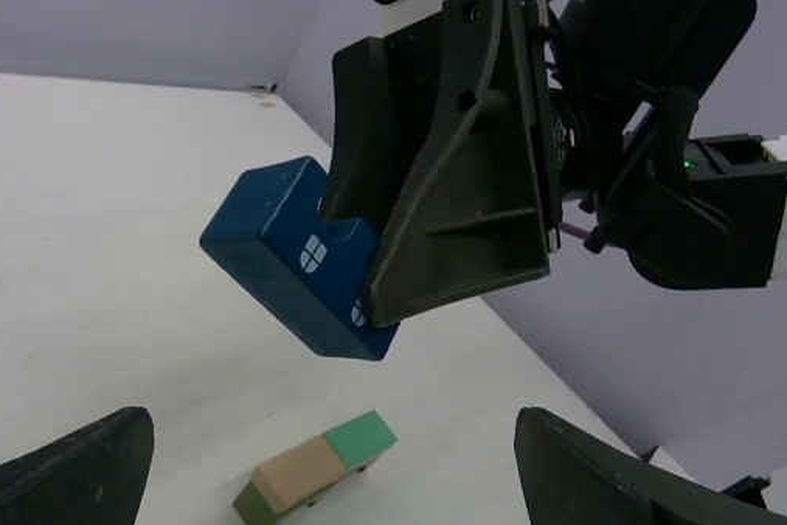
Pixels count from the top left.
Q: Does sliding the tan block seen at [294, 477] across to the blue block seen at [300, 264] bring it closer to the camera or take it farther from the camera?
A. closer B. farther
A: A. closer
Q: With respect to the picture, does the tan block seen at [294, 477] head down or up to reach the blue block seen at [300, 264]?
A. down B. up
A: B. up
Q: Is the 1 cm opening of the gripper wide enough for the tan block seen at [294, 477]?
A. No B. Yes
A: A. No
